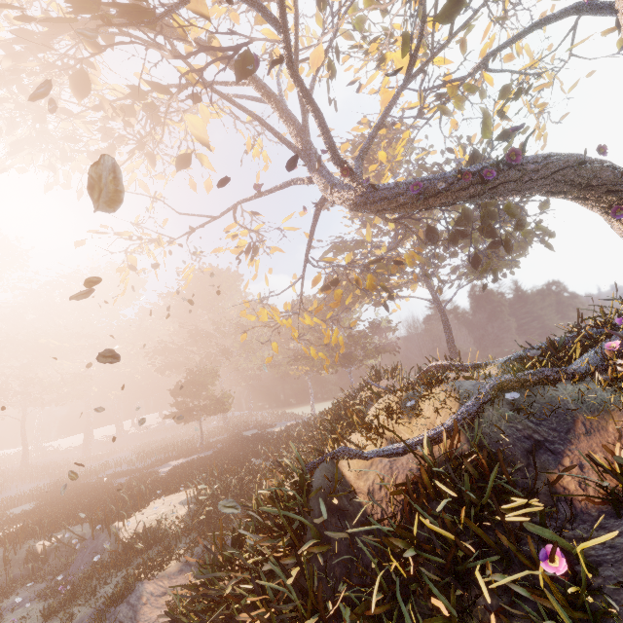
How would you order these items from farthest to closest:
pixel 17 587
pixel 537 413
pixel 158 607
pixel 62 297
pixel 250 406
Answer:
pixel 250 406 > pixel 62 297 > pixel 17 587 > pixel 158 607 > pixel 537 413

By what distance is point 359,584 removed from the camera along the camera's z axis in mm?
4441

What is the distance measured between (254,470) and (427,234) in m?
16.3

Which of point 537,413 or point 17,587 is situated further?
point 17,587

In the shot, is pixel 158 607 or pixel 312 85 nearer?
pixel 158 607

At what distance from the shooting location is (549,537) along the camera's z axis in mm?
3744

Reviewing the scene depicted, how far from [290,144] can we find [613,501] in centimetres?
1310

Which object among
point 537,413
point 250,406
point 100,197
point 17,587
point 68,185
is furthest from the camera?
point 250,406

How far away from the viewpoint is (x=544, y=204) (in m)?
15.1

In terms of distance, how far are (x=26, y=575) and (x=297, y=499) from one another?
18.0 meters

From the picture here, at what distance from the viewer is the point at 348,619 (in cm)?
407

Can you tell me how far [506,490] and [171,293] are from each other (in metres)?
50.8

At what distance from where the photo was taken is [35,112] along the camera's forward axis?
1302 cm

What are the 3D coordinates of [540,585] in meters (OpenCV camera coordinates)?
(2.72, 3.25, 3.70)

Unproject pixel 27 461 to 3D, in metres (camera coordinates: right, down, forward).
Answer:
(-42.13, 22.33, 46.25)

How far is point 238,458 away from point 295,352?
83.5 ft

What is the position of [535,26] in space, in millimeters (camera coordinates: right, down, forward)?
(7957, -10098, 11047)

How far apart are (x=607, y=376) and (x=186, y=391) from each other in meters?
37.2

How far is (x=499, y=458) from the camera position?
4664mm

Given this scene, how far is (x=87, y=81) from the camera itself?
8.94 meters

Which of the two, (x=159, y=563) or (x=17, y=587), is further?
(x=17, y=587)

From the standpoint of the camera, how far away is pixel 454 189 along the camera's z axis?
820 centimetres

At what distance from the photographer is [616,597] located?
340 cm
